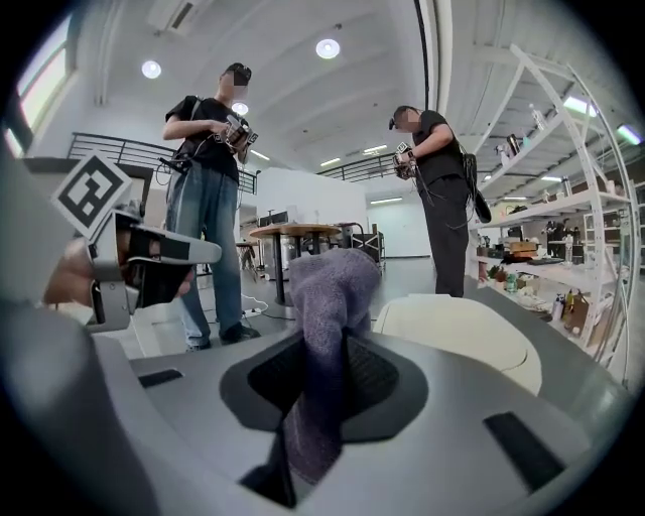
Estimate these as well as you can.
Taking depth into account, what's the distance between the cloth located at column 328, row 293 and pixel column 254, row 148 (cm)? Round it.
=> approx. 811 centimetres
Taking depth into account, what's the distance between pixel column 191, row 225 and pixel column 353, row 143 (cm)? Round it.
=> approx. 767 centimetres
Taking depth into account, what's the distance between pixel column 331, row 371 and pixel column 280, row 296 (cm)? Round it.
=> approx. 153 centimetres
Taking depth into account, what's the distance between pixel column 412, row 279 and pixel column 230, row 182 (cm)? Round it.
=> approx. 237 centimetres
